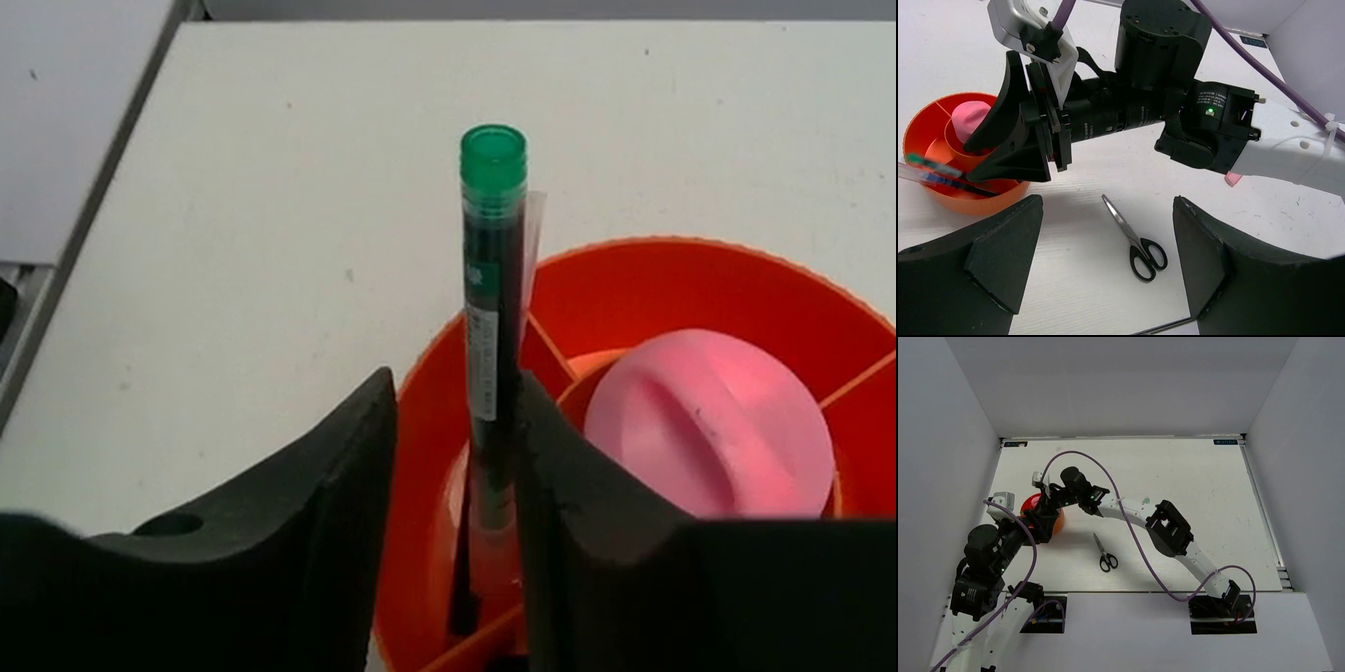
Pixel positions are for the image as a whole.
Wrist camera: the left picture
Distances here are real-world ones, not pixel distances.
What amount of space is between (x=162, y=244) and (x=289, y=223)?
2.39 inches

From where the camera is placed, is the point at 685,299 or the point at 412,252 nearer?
the point at 685,299

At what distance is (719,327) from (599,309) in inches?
1.52

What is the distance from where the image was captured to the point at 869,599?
0.102 ft

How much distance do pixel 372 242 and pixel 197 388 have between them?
0.314 ft

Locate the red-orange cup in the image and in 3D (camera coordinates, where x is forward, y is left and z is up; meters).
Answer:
[739,264], at (0.205, -0.080, 0.020)

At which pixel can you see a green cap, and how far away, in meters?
(493, 162), 0.100 meters

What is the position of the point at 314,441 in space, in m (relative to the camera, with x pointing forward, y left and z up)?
(0.108, 0.019, -0.015)

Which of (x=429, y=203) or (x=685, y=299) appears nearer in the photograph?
(x=685, y=299)

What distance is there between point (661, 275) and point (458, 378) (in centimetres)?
6.6

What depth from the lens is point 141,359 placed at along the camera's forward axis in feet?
1.09

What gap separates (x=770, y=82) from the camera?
339mm

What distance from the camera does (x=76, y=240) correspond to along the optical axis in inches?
14.50

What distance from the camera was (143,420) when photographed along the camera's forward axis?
31.9cm

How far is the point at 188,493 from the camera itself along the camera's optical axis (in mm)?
301

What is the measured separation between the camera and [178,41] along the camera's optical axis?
1.370 ft

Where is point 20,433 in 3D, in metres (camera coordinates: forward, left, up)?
(0.326, 0.178, -0.040)

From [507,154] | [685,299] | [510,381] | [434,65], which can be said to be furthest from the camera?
[434,65]

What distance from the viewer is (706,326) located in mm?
235
